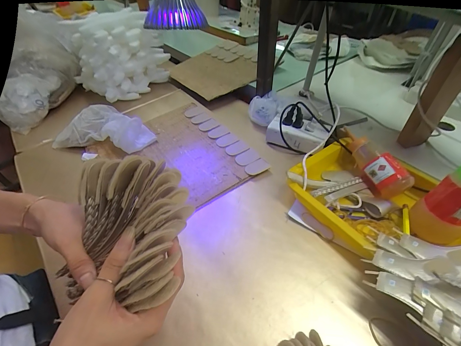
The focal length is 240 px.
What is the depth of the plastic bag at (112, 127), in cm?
55.3
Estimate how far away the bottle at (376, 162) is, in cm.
44.2
